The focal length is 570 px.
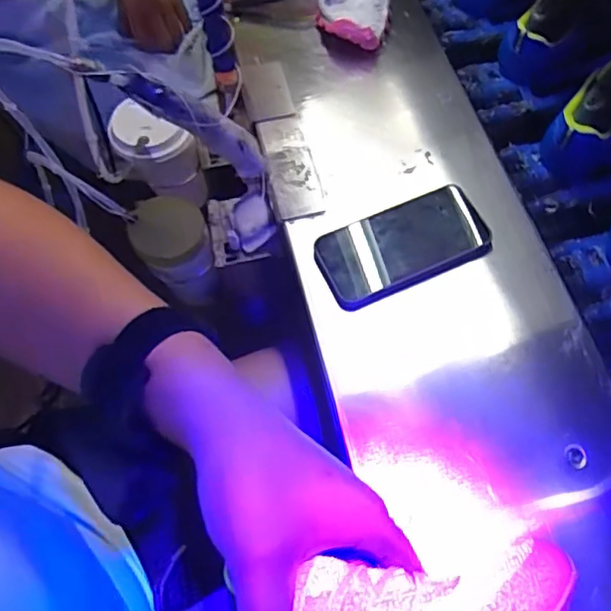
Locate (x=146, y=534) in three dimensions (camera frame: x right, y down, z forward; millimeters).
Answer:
(-131, 196, 532)

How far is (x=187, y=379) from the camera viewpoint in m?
0.295

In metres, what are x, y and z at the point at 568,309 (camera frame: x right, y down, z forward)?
(0.252, 0.003, 0.514)

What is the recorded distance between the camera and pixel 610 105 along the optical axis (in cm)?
54.8

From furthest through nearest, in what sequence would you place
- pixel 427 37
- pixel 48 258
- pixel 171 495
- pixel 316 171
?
pixel 427 37 > pixel 316 171 > pixel 171 495 > pixel 48 258

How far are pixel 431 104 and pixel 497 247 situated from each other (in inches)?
8.09

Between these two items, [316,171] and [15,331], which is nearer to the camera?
[15,331]

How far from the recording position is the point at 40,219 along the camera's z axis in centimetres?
35.5

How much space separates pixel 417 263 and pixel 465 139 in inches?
7.37

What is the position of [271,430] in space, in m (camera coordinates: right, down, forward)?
(-0.014, 0.059, 0.283)

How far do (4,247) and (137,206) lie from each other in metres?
0.287

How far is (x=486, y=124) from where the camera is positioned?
0.682 meters

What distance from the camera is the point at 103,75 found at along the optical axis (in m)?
0.476

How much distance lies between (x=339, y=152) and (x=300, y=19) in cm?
23.8

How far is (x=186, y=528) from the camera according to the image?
52.9 cm

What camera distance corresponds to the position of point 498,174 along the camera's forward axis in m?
0.585

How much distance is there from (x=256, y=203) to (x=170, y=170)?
15.5 cm

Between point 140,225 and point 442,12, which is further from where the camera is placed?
point 442,12

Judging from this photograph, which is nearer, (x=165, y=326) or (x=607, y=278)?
(x=165, y=326)

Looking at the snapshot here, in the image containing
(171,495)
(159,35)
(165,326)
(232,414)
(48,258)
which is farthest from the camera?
(159,35)

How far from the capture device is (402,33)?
2.313 feet

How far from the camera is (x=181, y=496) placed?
54.2 cm

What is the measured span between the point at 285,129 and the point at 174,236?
0.541 ft
